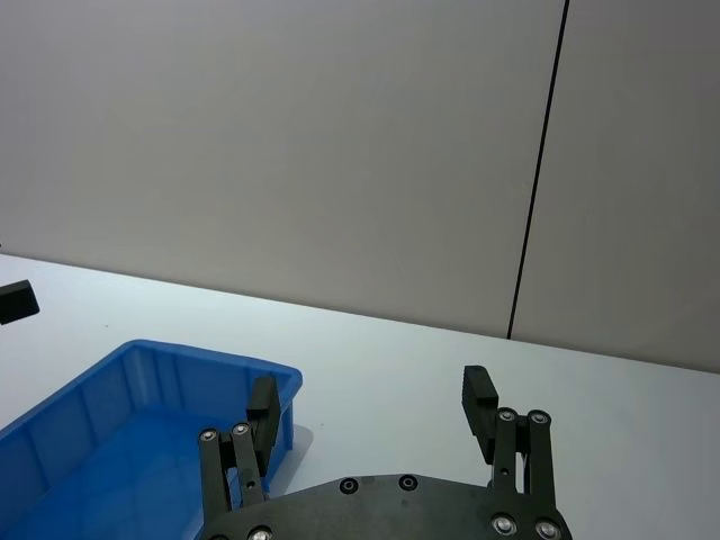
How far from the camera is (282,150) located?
574 millimetres

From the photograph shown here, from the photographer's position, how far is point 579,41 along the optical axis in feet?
1.41

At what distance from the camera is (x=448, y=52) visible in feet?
1.55

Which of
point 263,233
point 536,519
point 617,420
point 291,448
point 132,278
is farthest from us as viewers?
point 132,278

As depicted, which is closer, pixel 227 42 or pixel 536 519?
pixel 536 519

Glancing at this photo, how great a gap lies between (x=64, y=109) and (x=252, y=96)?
294mm

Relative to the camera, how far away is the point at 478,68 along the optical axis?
0.47 m

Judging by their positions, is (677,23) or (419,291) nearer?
(677,23)

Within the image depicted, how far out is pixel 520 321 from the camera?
1.811 ft

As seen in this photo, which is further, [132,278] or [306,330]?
[132,278]

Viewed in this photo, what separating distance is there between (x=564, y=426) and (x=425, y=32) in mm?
427

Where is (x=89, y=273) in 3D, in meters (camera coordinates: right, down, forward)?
(-0.425, 0.005, 0.696)

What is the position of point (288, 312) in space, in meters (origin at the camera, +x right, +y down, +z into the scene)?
(-0.095, 0.057, 0.608)

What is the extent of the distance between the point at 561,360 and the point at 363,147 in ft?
1.13

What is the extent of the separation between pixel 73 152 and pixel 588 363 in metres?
0.76

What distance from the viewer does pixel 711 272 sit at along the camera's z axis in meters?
0.46

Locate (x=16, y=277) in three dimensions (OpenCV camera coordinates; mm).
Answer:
(-530, 11, 681)

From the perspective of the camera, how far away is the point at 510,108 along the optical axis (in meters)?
0.47

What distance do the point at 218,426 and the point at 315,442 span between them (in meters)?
0.09

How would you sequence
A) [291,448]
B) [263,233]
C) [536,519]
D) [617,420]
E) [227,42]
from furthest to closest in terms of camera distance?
1. [263,233]
2. [227,42]
3. [617,420]
4. [291,448]
5. [536,519]

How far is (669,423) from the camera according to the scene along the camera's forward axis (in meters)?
0.42

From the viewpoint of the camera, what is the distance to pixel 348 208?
573 millimetres

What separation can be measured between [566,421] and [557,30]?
15.06 inches
